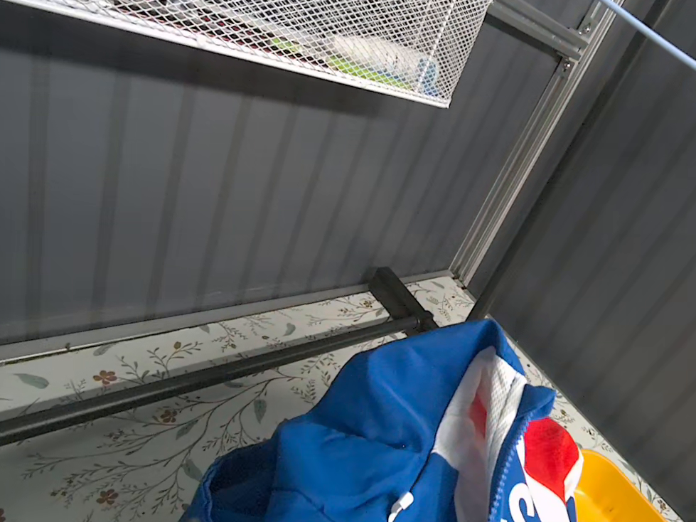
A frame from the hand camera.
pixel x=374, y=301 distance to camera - 80cm.
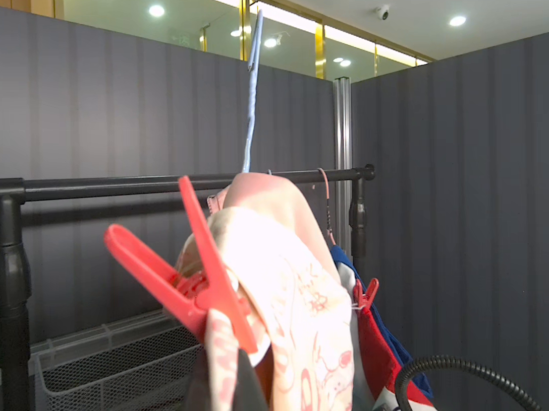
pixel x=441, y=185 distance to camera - 83cm.
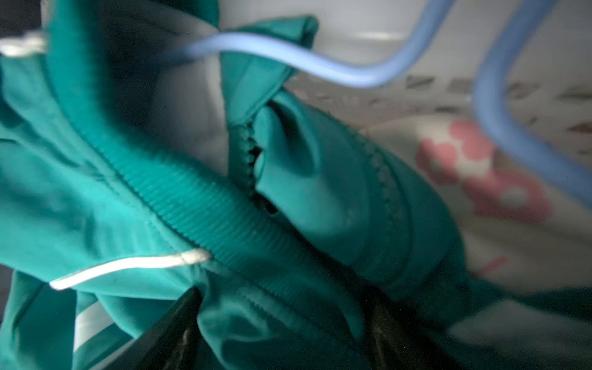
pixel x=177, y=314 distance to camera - 8cm.
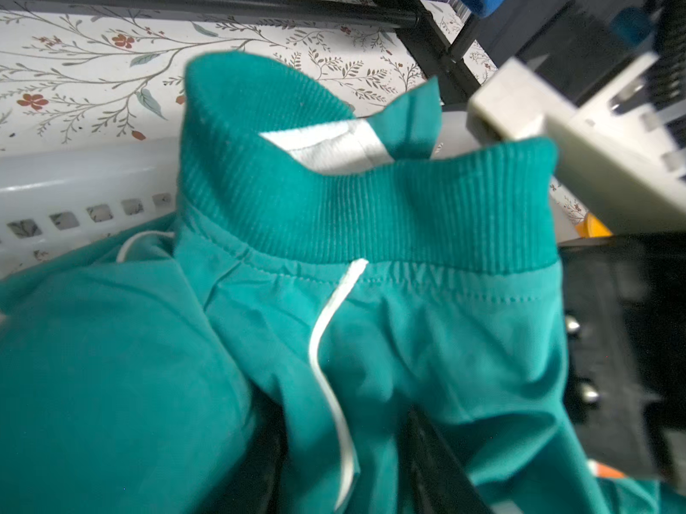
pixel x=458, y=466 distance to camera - 7cm.
